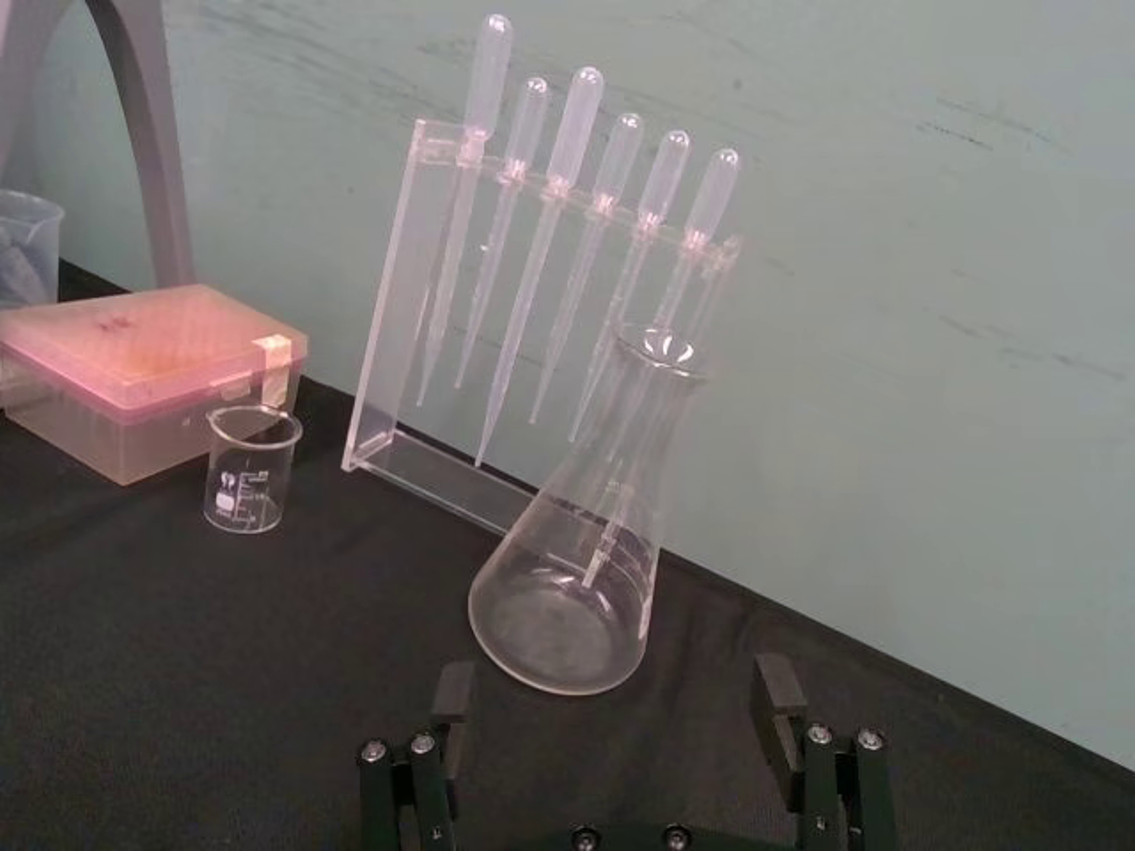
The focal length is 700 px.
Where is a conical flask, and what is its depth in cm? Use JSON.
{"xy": [561, 594], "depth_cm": 34.5}
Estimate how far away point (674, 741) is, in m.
0.30
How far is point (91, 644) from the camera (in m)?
0.25
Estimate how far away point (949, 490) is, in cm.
59.2
